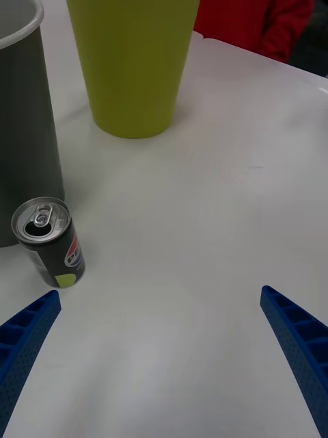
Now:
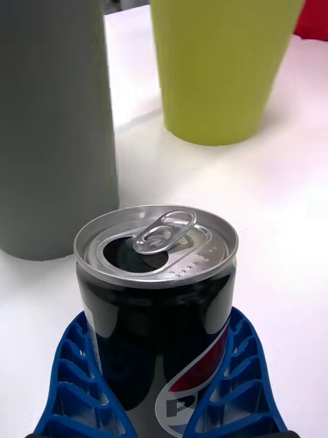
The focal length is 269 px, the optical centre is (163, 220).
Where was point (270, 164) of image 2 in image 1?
[181, 152]
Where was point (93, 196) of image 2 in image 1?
[45, 187]
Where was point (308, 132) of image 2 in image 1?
[209, 124]
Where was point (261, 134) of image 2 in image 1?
[173, 127]
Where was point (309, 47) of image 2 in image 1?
[210, 47]
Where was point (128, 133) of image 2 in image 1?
[61, 128]
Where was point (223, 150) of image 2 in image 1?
[144, 142]
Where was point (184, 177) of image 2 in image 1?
[115, 166]
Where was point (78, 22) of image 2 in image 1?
[32, 67]
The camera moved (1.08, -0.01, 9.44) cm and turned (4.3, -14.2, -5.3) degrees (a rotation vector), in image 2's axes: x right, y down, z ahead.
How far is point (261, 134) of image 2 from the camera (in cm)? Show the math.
Match in image 1: (173, 127)
Lens distortion: small
With the camera's turn undone = (173, 127) rotated by (-4.3, 14.2, 5.3) degrees = (249, 150)
Disparity in y = 150 - 134 = 16 px
Pixels from centre = 150 - 220 = -70 px
Depth = (focal length · move down - pixels from centre · move ahead) / disparity = (269 · (-0.01) - (-70) · 9.44) / 16 = (-2.69 - (-660.8)) / 16 = 658.11 / 16 = 41.1 cm
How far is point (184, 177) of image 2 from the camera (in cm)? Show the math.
Match in image 1: (115, 166)
Lens distortion: small
With the camera's turn undone = (115, 166) rotated by (-4.3, 14.2, 5.3) degrees = (186, 186)
Disparity in y = 186 - 177 = 9 px, too small to triangulate
Depth by eye ≈ 36.2 cm
